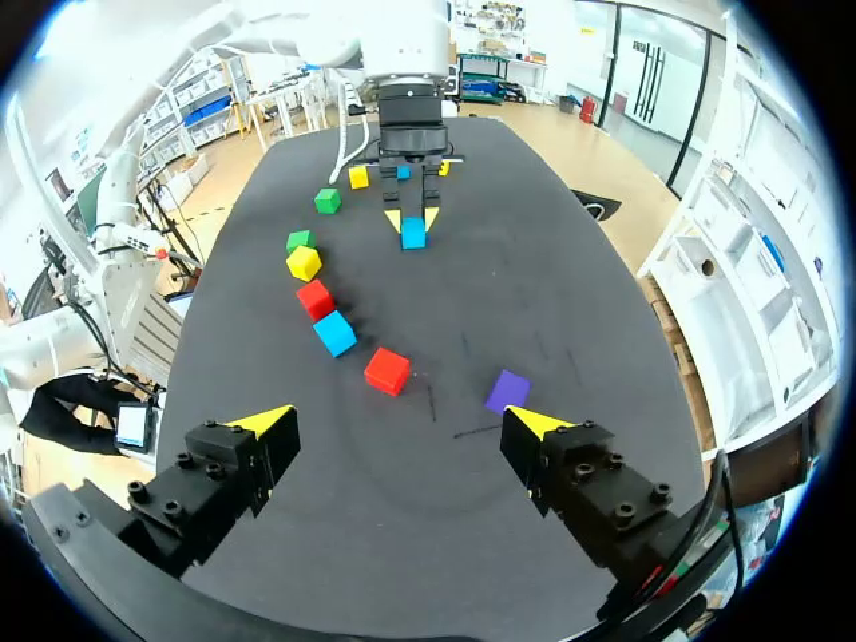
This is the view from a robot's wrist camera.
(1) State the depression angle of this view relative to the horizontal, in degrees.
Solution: 59 deg.
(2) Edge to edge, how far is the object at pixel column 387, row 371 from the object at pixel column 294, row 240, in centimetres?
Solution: 18.7 centimetres.
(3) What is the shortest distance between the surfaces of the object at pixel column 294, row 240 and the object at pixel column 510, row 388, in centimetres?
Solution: 28.3 centimetres.
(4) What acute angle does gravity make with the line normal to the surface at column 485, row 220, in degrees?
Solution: 0 deg.
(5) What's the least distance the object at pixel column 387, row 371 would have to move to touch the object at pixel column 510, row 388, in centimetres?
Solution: 7.4 centimetres.
